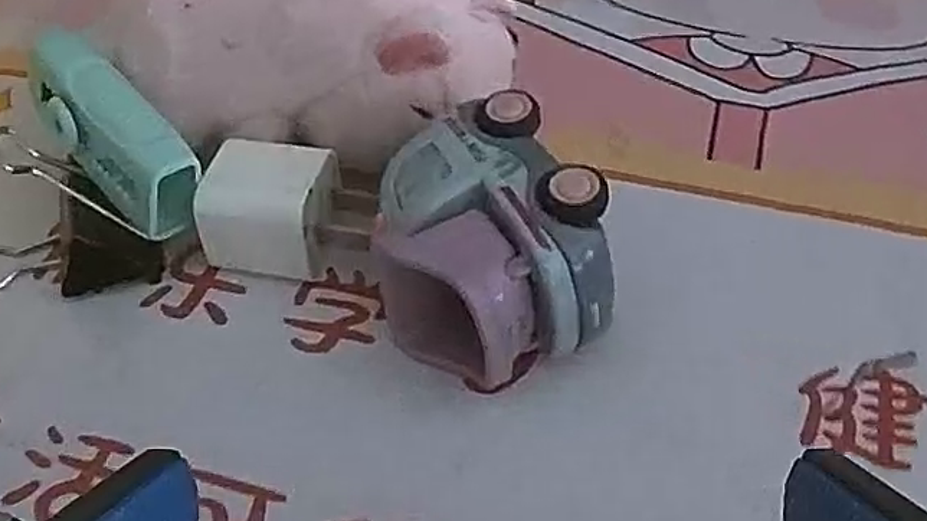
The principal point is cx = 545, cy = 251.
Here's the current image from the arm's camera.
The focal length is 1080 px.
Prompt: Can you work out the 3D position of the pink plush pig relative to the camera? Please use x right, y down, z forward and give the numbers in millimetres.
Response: (-42, -45, 249)

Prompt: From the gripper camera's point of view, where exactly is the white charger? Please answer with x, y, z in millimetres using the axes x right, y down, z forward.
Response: (-52, 4, 249)

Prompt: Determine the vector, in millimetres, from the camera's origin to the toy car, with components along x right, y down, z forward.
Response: (3, 11, 219)

